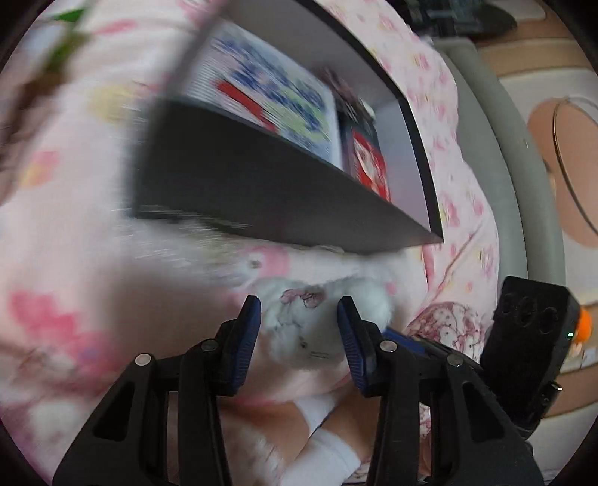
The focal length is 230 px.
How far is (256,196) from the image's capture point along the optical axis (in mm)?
100

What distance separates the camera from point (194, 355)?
0.227 feet

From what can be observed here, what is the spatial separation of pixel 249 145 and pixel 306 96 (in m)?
0.177

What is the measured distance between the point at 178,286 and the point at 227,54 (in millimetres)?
173

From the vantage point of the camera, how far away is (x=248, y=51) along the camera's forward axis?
143mm

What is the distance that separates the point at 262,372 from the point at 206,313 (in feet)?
0.198

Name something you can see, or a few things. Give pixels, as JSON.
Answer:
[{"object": "round mat", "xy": [568, 180]}]

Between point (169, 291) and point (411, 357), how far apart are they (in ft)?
0.418

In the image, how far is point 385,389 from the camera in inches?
2.44

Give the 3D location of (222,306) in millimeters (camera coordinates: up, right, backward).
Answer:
(-41, -50, -143)

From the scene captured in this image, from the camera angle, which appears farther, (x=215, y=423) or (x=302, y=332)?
(x=302, y=332)

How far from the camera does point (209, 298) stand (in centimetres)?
13.7

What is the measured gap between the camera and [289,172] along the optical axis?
80 millimetres

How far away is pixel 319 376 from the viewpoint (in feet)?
0.592

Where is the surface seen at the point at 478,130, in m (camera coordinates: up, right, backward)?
(0.475, 0.757, -0.645)

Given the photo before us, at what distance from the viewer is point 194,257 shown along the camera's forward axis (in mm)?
133

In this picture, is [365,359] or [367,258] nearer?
[365,359]

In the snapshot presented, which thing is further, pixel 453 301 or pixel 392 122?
pixel 453 301
